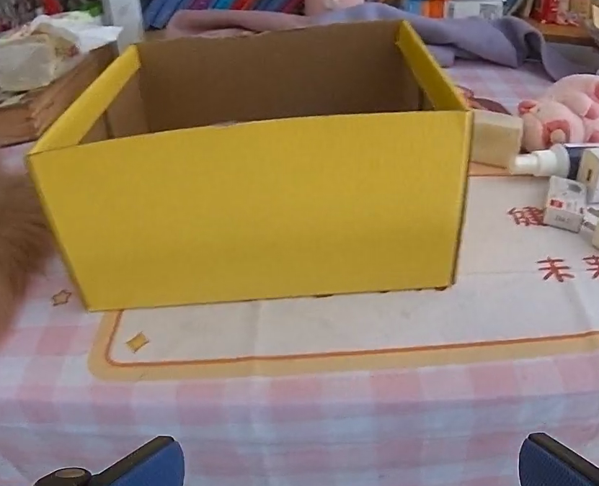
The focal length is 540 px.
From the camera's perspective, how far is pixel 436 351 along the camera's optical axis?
0.283 meters

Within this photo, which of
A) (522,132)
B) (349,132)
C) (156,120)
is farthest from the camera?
(156,120)

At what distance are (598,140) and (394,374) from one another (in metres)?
0.313

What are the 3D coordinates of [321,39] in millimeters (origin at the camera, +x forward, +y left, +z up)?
(432, -15, 173)

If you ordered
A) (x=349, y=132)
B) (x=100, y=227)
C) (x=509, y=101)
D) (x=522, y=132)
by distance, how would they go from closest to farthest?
1. (x=349, y=132)
2. (x=100, y=227)
3. (x=522, y=132)
4. (x=509, y=101)

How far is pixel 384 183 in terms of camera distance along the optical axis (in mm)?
278

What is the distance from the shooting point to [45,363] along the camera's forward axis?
0.985 ft

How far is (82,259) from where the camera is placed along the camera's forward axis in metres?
0.308

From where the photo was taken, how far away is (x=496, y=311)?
30.4 cm

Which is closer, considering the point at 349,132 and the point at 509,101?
the point at 349,132

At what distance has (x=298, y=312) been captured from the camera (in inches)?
12.44

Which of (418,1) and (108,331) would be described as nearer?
(108,331)

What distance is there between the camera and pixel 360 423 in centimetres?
26.5

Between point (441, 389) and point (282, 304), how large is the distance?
11.0cm

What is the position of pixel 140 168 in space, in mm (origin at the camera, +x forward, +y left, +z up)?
(272, 83, 40)

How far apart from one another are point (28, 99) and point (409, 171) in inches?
20.24

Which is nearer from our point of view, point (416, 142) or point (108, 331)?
point (416, 142)

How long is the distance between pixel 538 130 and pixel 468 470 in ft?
0.966

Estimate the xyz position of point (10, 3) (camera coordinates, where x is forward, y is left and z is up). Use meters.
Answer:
(0.886, 0.580, 0.489)

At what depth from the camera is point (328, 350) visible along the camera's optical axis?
29.1cm

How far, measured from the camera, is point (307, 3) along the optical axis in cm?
71.7

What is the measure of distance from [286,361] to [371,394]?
51 millimetres

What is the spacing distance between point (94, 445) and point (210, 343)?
96mm
